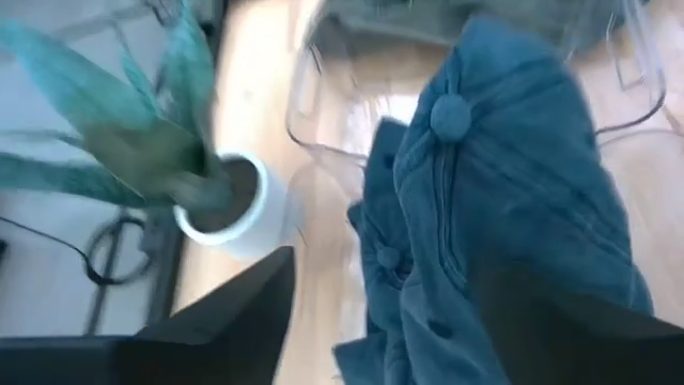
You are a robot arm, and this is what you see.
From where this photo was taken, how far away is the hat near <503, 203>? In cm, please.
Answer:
roughly 11.7 centimetres
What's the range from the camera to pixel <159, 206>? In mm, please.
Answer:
roughly 263 millimetres
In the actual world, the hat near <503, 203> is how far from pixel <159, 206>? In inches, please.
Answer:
roughly 9.6 inches
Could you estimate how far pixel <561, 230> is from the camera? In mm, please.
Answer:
roughly 113 millimetres
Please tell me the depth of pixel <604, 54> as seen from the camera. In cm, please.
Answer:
roughly 34.2 centimetres
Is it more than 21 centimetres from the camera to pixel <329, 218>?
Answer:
yep
